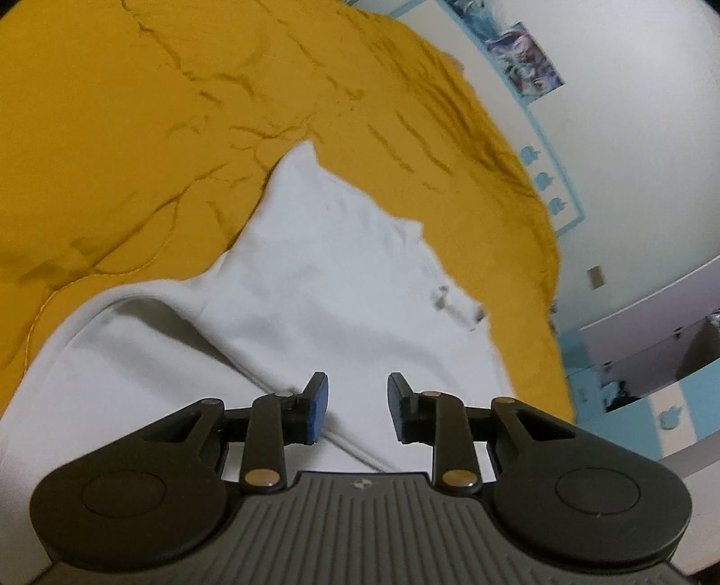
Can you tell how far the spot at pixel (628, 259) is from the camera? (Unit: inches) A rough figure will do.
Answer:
That's 66 inches.
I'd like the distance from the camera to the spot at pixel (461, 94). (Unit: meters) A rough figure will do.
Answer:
Roughly 1.29 meters from the viewpoint.
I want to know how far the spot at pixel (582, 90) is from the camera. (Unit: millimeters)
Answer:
The camera is 1353 millimeters from the spot at pixel (582, 90).
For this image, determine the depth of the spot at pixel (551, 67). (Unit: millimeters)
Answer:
1357 millimeters, roughly.
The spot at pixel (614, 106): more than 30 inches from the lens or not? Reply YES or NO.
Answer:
YES.
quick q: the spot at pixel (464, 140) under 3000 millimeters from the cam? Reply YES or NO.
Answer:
YES.
